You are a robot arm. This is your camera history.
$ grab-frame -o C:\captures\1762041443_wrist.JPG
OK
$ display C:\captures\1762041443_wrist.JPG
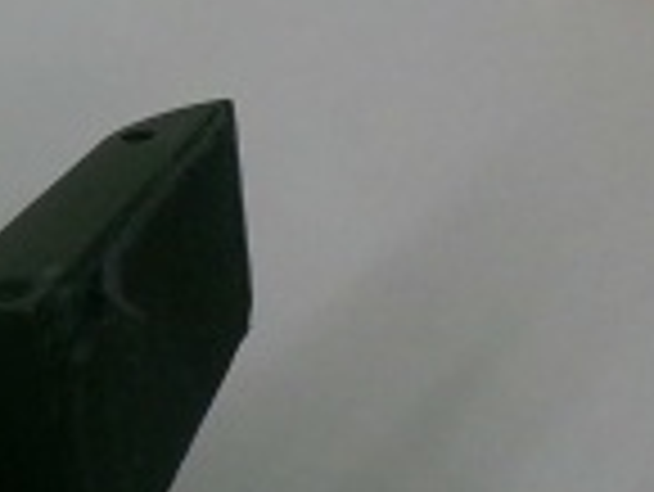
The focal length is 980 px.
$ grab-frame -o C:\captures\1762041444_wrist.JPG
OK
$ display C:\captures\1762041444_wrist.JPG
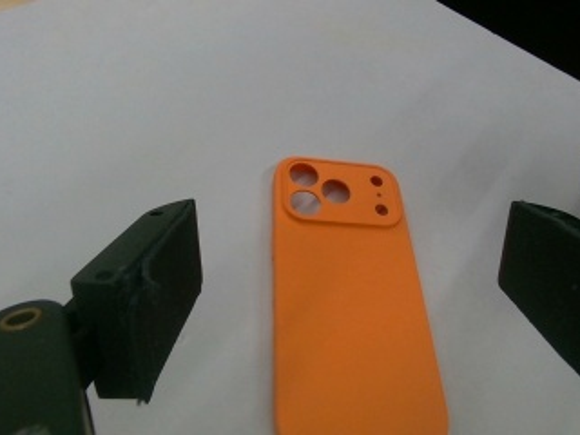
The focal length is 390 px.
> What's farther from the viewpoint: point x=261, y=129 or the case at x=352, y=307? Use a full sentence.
Between the case at x=352, y=307 and point x=261, y=129, the one that lies farther from the camera is point x=261, y=129.
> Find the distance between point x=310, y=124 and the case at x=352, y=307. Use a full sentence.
Going straight from point x=310, y=124 to the case at x=352, y=307 covers 5.2 inches.
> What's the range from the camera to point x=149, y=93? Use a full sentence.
Relative to the camera, point x=149, y=93 sits at a depth of 10.1 inches.
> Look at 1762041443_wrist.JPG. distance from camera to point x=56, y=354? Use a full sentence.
From the lens, point x=56, y=354 is about 2.7 inches away.
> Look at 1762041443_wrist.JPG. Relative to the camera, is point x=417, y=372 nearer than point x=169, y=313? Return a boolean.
False
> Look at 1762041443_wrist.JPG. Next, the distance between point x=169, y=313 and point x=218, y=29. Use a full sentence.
A straight line from point x=169, y=313 to point x=218, y=29 would be 5.4 inches long.
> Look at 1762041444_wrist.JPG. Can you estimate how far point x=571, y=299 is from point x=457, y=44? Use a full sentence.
The straight-line distance between point x=457, y=44 and point x=571, y=299 is 13.5 inches.
